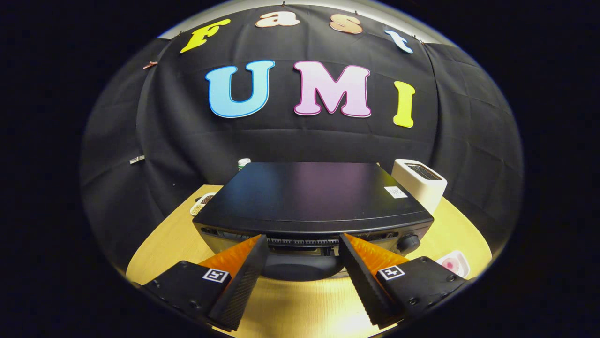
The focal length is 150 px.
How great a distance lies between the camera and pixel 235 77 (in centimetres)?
49.7

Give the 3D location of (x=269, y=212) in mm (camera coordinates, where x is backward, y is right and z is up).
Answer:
(-183, -43, -54)

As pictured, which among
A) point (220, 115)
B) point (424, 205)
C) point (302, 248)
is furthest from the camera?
point (220, 115)

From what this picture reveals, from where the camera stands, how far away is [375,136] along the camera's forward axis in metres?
0.679

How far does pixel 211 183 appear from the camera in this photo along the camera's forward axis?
27.64 inches

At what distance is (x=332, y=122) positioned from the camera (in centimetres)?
63.6

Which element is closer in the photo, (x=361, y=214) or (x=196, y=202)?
(x=361, y=214)

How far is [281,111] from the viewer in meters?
0.596

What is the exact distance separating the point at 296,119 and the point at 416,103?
707mm

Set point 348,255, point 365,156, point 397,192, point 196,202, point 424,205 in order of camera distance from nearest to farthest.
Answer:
point 348,255 < point 397,192 < point 424,205 < point 196,202 < point 365,156

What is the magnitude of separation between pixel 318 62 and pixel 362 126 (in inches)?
16.02

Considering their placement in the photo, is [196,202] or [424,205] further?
[196,202]

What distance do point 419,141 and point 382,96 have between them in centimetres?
39.1

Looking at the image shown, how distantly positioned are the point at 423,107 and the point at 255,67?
3.078ft

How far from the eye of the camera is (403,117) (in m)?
0.642

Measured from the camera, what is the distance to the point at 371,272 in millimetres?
72

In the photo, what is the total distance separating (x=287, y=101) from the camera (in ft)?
1.901

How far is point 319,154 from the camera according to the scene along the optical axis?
695 mm

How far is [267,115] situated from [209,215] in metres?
0.556

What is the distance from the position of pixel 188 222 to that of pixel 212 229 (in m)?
0.372

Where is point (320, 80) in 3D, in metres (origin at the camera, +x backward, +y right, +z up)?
(-0.545, 0.071, 0.475)

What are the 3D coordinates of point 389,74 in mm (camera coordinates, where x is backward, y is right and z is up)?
(-533, 444, 598)

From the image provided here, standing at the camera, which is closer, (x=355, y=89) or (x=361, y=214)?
(x=361, y=214)
